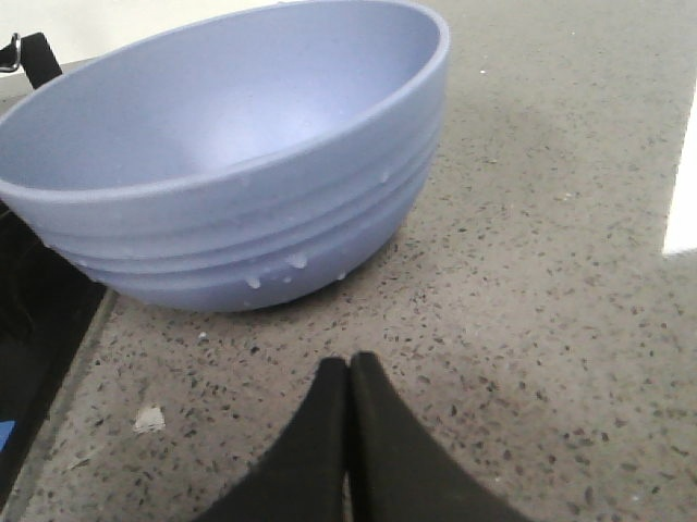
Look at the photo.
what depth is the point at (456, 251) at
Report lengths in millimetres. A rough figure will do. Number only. 199
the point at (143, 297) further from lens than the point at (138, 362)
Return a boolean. False
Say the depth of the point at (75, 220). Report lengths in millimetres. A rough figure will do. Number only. 126
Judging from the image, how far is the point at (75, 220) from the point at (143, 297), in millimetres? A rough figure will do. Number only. 37
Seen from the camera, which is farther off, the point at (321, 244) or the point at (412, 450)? point at (321, 244)
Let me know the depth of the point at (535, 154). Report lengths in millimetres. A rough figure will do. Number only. 241
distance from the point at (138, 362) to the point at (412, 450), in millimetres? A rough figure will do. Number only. 133
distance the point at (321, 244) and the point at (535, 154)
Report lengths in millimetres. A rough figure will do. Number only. 140
